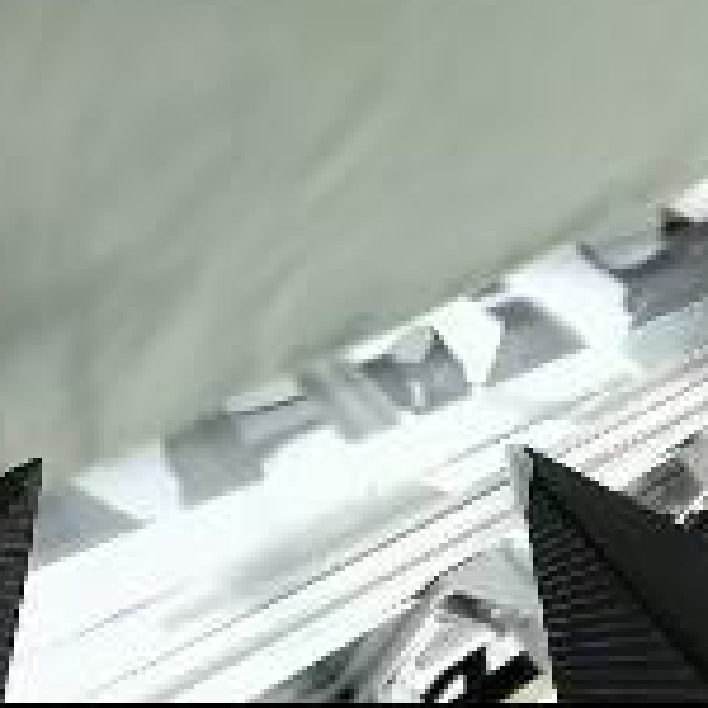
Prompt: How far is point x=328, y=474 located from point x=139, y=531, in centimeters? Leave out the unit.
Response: 7.3

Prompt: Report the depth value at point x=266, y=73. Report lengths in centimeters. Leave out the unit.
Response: 20.3

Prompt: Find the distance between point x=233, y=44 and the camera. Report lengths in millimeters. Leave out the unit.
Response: 193

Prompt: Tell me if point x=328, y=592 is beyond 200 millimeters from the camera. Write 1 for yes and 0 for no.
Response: 1

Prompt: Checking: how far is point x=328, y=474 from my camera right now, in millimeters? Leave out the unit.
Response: 346

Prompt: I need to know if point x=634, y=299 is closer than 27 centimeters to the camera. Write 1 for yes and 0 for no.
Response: 0

